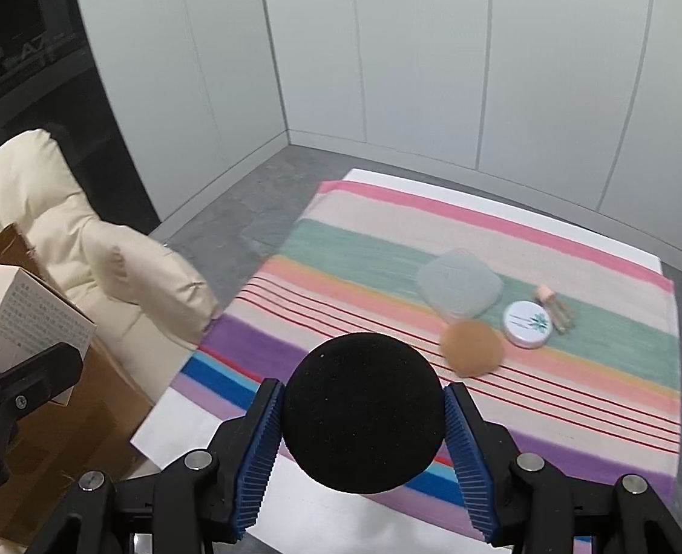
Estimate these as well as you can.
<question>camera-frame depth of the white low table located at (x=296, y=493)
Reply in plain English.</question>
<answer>Around 0.294 m.</answer>
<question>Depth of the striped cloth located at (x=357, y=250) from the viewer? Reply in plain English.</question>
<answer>Its depth is about 0.493 m.</answer>
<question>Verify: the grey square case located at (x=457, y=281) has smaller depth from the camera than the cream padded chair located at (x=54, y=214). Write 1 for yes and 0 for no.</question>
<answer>1</answer>
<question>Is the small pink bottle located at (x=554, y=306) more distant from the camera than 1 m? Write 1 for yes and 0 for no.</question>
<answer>0</answer>
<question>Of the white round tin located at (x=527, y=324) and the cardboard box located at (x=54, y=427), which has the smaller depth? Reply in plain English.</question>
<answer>Pretty sure it's the cardboard box.</answer>
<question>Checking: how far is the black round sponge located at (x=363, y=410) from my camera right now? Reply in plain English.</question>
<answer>0.107 m.</answer>
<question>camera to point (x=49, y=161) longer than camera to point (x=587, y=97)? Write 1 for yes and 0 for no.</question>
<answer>0</answer>
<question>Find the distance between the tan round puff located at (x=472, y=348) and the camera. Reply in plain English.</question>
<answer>About 0.362 m from the camera.</answer>
